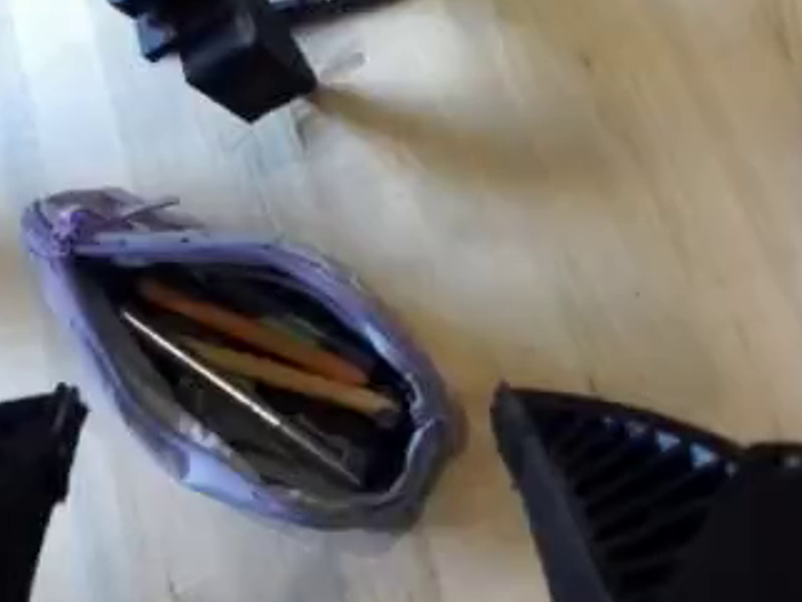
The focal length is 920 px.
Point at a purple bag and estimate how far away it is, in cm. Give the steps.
Location: (123, 228)
Edges: (183, 483), (274, 240)
Size in pixels = sqrt((274 - 183)^2 + (483 - 240)^2) = 259 px
True size: about 10.3 cm
Depth = focal length * true size / size in pixels = 920 * 10.3 / 259 = 36.6 cm
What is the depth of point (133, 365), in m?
0.380
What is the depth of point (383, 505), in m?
0.388
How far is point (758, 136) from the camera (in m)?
0.424
